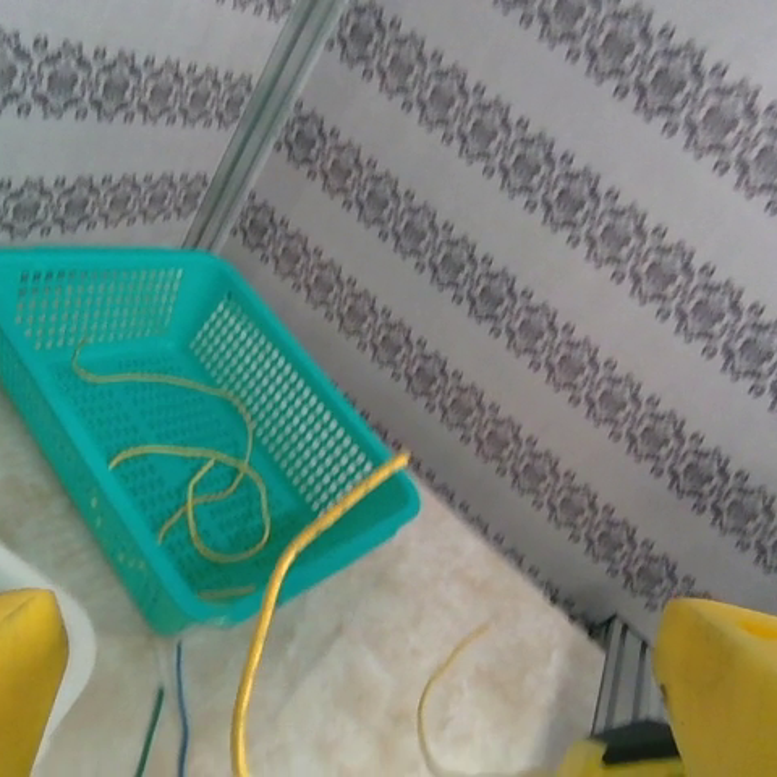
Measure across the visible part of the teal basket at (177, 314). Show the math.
Actual size ≈ 24.8 cm
Edges: (56, 471), (284, 327)
Size in the image = sqrt((284 - 56)^2 + (471 - 327)^2) = 270 px
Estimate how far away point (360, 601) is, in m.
0.585
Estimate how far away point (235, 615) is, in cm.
38.4
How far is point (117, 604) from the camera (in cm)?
46.0
